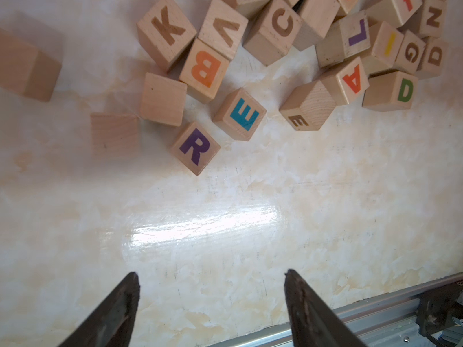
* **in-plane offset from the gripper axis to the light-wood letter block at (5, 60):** 122 mm to the left / 91 mm up
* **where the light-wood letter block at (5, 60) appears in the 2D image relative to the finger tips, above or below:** above
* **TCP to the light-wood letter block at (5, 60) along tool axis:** 68 mm
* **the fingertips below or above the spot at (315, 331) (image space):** above
